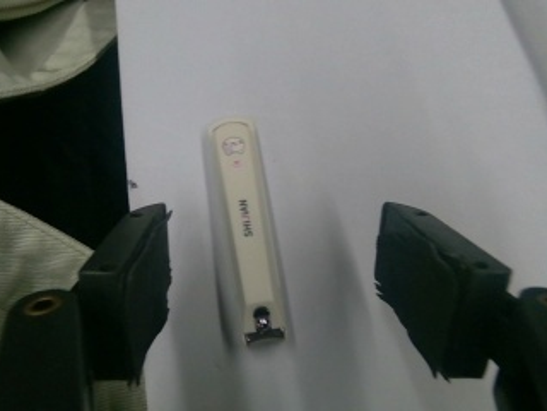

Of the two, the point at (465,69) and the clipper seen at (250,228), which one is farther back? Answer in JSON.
{"estimate": "point at (465,69)"}
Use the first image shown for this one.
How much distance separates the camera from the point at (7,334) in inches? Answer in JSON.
{"estimate_in": 2.1}
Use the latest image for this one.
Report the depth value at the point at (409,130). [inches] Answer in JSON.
{"estimate_in": 5.2}
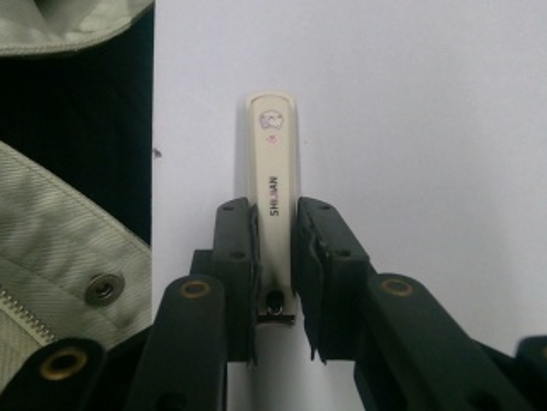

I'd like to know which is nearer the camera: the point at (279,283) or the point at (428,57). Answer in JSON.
{"estimate": "point at (279,283)"}
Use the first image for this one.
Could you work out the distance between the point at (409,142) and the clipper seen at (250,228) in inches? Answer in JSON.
{"estimate_in": 2.5}
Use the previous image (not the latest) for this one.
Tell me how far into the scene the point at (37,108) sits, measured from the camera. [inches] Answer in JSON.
{"estimate_in": 7.2}
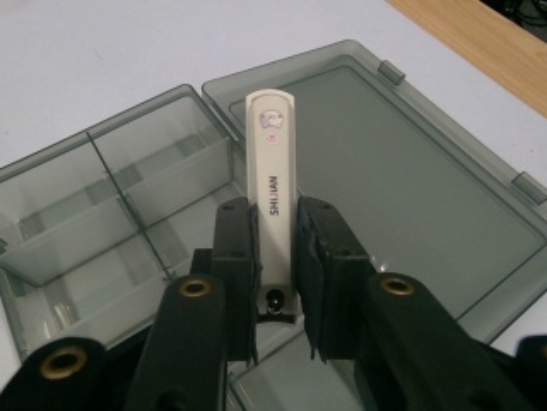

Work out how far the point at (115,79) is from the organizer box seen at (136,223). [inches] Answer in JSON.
{"estimate_in": 5.3}
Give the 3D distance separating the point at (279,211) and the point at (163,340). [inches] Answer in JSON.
{"estimate_in": 1.8}
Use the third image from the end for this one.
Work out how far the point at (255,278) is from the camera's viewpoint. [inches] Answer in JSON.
{"estimate_in": 4.3}
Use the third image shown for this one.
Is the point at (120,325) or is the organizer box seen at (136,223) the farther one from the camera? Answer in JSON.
{"estimate": "organizer box seen at (136,223)"}
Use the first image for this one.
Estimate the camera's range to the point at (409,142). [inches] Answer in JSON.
{"estimate_in": 5.2}
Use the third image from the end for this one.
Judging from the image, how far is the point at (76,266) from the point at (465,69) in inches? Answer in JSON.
{"estimate_in": 6.9}
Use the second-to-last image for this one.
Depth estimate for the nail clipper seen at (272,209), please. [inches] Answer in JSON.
{"estimate_in": 3.6}
